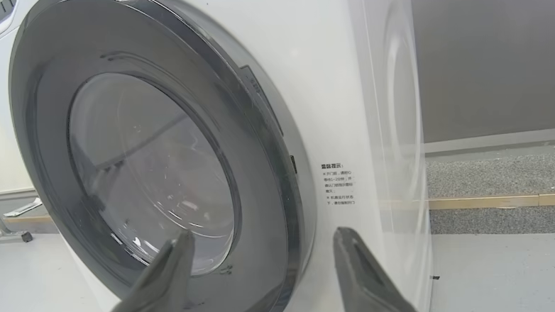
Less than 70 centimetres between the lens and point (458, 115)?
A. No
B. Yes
A. No
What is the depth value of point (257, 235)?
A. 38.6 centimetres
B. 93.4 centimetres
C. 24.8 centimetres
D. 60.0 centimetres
A. 38.6 centimetres
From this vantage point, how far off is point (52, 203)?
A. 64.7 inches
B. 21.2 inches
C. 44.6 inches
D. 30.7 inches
B. 21.2 inches
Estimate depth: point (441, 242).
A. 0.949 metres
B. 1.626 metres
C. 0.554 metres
A. 0.949 metres
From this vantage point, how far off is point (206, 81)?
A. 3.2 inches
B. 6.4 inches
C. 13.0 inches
C. 13.0 inches
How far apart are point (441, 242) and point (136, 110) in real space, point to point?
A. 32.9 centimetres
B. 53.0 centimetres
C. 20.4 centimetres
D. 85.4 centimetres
D. 85.4 centimetres
